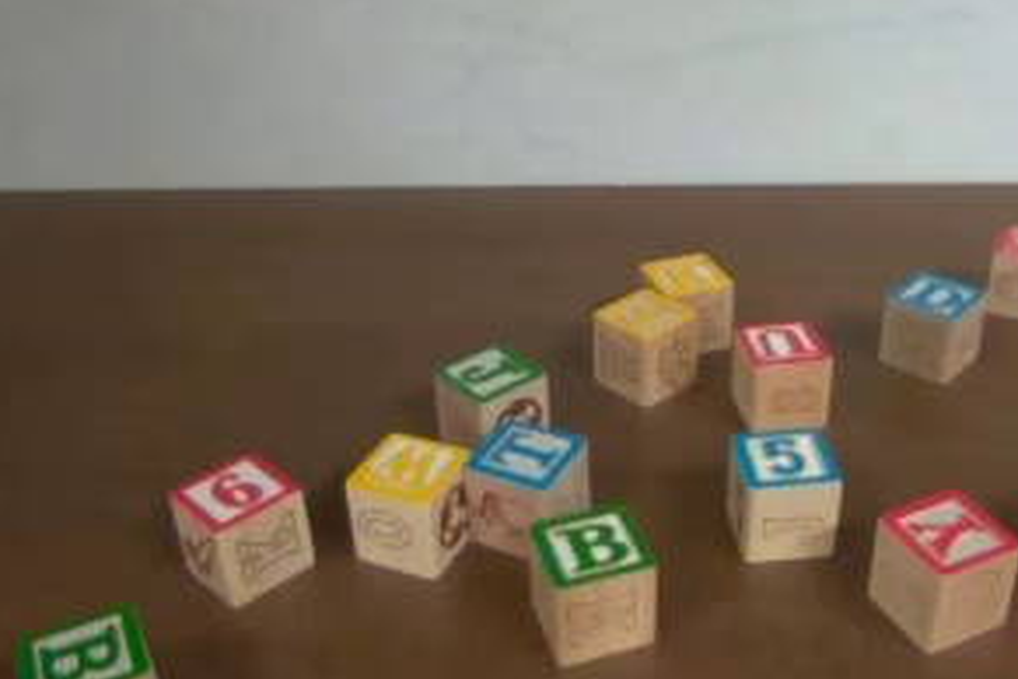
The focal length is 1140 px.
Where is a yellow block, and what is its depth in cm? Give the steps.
Pixel: (411, 470)
Edges: (370, 458), (455, 480)
Size in the image = √((455 - 370)² + (480 - 458)²) = 88 px
Physical size ≈ 2.9 cm
Distance = focal length · physical size / size in the image = 1140 · 2.9 / 88 = 37.6 cm
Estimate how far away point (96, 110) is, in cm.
60.8
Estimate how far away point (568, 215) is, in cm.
59.6
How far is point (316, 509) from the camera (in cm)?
38.9
